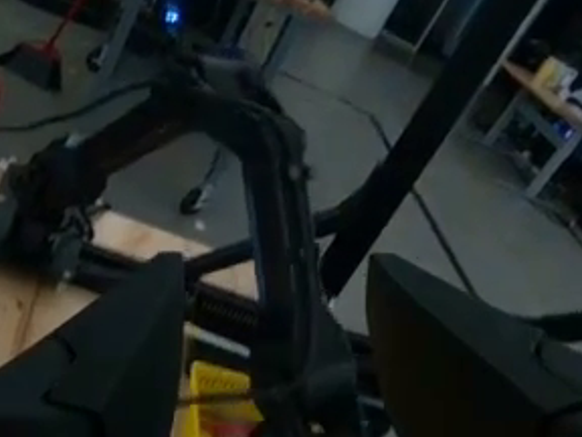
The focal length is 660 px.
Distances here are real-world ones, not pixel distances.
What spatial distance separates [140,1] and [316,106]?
253.8 cm

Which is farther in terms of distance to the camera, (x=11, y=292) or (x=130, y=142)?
(x=11, y=292)

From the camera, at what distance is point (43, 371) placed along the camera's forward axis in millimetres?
65

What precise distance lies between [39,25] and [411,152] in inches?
131.24

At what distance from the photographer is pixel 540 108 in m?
5.626

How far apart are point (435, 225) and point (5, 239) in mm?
3474

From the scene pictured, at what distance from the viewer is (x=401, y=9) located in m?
5.981

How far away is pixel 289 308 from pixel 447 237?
357.2 centimetres

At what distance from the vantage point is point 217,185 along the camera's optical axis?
3144 millimetres

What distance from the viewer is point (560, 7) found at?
5.655 metres

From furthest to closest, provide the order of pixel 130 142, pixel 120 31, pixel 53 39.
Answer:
pixel 53 39 → pixel 120 31 → pixel 130 142

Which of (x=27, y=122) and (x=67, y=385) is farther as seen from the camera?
(x=27, y=122)

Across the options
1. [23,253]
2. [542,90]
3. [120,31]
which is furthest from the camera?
[542,90]

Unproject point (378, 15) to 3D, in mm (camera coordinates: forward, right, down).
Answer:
(5907, 780, -1840)

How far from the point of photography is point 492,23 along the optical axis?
670mm

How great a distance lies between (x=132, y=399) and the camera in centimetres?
7.0

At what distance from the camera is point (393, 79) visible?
5.922 m

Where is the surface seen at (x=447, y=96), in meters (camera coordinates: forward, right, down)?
(0.710, 0.165, -0.131)

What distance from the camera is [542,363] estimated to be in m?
0.072

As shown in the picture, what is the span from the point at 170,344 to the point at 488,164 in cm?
577.0

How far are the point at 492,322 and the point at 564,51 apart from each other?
6.242 meters

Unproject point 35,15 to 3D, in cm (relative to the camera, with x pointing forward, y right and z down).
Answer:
(359.1, -148.2, -117.5)

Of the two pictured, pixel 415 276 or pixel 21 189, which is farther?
pixel 21 189
